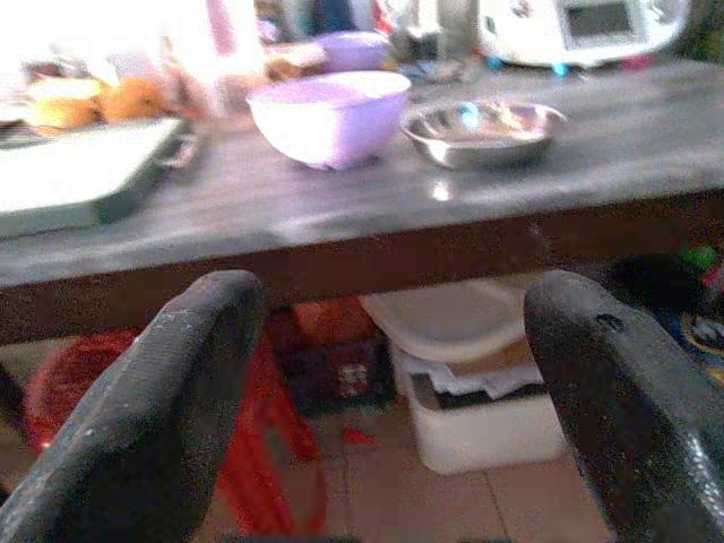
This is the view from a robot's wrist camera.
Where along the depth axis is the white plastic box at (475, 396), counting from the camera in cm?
79.8 cm.

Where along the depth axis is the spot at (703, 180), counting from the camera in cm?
34.0 cm.

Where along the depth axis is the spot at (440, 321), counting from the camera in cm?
86.6 cm.

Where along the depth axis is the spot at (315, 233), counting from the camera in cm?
32.8 cm.

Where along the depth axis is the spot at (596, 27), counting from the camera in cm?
66.0 cm.

